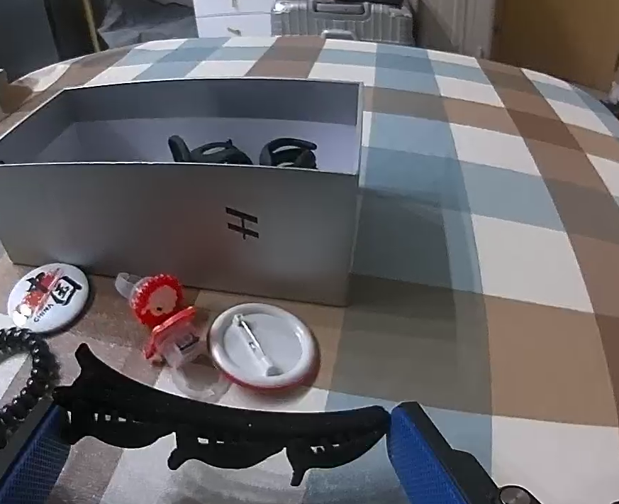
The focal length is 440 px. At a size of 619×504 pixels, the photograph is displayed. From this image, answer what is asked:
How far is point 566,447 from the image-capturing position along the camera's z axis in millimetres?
134

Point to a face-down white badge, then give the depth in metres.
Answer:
(264,351), 0.158 metres

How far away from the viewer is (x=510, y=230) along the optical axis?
0.23 m

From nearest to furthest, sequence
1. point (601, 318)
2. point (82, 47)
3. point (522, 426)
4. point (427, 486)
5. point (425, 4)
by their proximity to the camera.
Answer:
1. point (427, 486)
2. point (522, 426)
3. point (601, 318)
4. point (425, 4)
5. point (82, 47)

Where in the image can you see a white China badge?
(48, 300)

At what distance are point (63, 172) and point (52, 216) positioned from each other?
2.9 cm

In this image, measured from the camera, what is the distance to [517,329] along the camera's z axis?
0.18 meters

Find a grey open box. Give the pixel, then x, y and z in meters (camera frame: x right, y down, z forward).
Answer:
(176, 218), at (-0.051, -0.013, 0.164)

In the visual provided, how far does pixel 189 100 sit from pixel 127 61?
0.33 meters

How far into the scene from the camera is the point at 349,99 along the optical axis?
0.22 m

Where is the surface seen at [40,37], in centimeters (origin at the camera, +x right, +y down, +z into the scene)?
(-118.9, -104.1, 156.9)

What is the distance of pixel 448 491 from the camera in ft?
0.25

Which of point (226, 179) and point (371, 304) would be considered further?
point (371, 304)

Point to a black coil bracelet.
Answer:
(3, 378)

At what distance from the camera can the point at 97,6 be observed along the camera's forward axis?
67.12 inches

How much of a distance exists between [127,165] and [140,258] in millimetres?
47

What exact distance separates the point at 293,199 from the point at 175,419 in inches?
3.31

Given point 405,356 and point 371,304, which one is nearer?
point 405,356

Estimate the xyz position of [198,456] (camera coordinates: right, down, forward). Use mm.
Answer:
(-28, 54, 103)

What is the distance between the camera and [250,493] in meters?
0.12

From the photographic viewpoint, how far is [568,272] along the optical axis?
206mm
